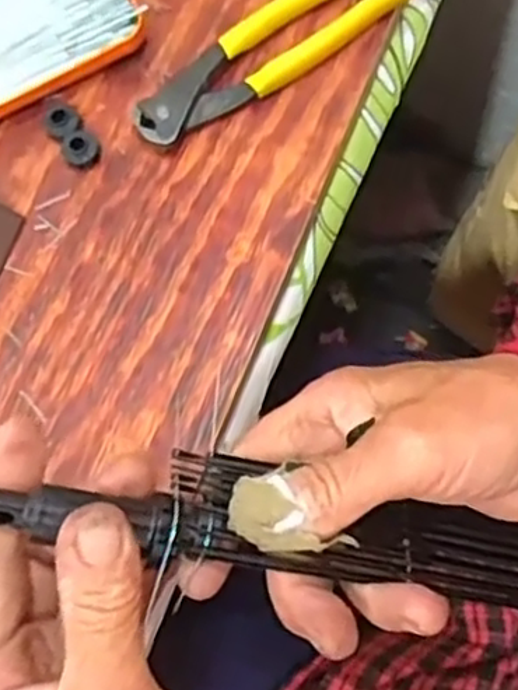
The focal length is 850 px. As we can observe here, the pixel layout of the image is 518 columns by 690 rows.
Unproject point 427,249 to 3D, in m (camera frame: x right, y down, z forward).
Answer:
(0.243, -0.137, 1.205)

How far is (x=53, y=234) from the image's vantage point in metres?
0.443

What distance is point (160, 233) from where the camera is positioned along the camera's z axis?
43.6 cm

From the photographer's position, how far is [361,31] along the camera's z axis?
1.488 ft

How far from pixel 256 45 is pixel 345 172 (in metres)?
0.082

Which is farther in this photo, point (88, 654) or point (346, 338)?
point (346, 338)

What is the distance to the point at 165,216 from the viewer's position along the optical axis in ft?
1.434

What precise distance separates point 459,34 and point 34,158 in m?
0.680

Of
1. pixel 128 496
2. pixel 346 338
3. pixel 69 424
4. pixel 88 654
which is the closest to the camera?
pixel 88 654

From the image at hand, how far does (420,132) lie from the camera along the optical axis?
1.176 metres

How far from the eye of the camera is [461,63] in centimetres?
102.8

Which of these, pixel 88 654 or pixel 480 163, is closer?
pixel 88 654

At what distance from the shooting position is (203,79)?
1.490ft

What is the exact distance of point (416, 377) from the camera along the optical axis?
0.278m

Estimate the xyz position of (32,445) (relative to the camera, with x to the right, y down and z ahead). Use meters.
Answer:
(-0.071, 0.032, 0.276)

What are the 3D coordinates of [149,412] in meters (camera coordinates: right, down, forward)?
(-0.051, 0.032, 0.409)

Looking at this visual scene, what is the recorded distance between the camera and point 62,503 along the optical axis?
269mm

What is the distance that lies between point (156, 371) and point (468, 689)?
25.5cm

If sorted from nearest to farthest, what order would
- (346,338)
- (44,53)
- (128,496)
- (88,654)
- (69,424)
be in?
(88,654) → (128,496) → (69,424) → (44,53) → (346,338)

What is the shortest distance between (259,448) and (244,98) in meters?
0.223

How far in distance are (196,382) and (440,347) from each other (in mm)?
837

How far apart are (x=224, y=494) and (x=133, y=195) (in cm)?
21.2

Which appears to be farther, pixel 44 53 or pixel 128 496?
pixel 44 53
